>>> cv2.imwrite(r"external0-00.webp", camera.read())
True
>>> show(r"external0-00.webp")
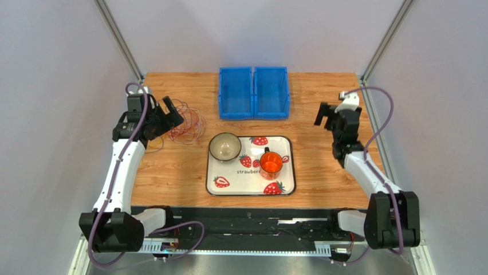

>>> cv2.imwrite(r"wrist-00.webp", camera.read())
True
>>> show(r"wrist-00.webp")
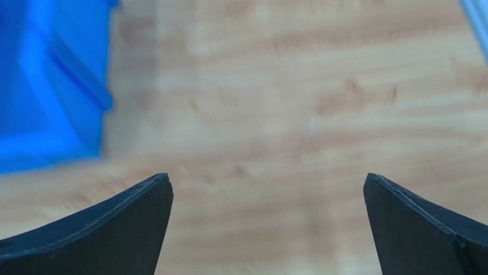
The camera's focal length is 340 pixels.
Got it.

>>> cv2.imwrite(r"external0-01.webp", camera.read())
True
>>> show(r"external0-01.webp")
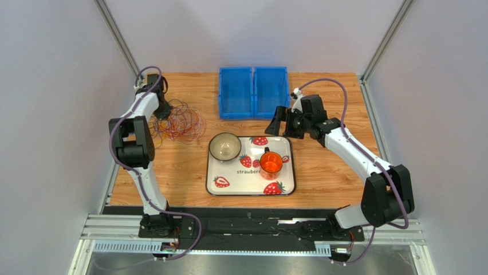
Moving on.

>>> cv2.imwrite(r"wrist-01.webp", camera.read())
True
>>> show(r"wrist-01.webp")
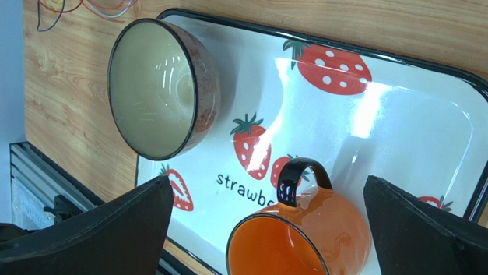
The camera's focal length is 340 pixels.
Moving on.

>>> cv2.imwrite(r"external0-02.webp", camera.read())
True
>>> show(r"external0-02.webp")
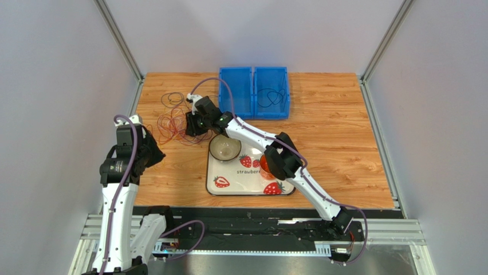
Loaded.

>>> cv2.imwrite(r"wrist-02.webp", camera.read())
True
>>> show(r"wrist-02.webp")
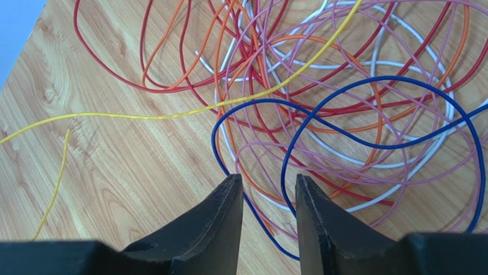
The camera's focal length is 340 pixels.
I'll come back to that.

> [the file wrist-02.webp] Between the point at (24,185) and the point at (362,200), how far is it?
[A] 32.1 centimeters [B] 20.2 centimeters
A
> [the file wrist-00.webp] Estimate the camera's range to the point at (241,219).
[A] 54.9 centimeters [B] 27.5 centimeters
B
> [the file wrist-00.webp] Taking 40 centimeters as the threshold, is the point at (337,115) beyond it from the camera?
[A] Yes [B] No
B
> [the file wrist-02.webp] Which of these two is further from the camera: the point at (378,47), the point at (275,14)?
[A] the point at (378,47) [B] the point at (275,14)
B
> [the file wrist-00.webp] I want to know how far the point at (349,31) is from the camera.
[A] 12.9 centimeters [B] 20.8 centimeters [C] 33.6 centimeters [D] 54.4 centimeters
C
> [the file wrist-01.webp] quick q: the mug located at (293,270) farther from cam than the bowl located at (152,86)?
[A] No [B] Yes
A
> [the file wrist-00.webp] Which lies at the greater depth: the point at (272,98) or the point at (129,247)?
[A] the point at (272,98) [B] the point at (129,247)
A
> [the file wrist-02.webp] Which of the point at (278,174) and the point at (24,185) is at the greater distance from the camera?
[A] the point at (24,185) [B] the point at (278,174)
A
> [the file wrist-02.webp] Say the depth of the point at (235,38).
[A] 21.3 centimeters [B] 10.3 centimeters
A
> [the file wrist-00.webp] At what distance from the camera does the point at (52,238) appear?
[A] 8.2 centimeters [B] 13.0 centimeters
A
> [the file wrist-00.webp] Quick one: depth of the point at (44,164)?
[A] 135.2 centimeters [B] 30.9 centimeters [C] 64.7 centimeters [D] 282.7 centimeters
B
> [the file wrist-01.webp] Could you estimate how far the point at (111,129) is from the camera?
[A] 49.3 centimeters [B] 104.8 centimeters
A
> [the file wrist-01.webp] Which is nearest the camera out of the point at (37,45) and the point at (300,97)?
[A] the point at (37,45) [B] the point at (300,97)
B
